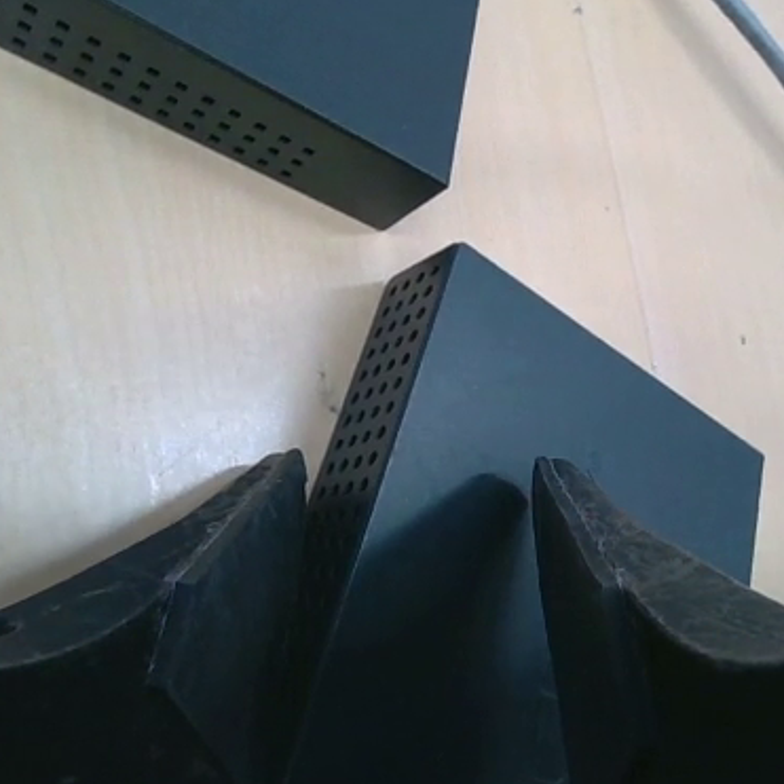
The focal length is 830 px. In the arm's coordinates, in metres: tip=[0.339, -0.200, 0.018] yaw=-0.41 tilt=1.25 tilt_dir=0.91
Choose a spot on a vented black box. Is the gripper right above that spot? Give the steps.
Vented black box: pixel (273, 11)
Going straight down, the gripper lands at: (419, 473)
Error right in the image ≈ -0.037 m
Error up in the image ≈ 0.073 m
Image right, in the arm's axes = (cos(yaw), sin(yaw)) = (cos(-0.41), sin(-0.41)) = (0.917, -0.399)
Image up, in the arm's axes = (-sin(yaw), cos(yaw)) = (0.399, 0.917)
Move = error right × image right + error up × image up = -0.037 × (0.917, -0.399) + 0.073 × (0.399, 0.917) = (-0.005, 0.082) m
New position = tip + move = (0.339, -0.200) + (-0.005, 0.082) = (0.334, -0.118) m
Length of the move = √((-0.005)² + 0.082²) = 0.082 m
Lined up (within 0.02 m)? 0.082 ≥ 0.02, so no
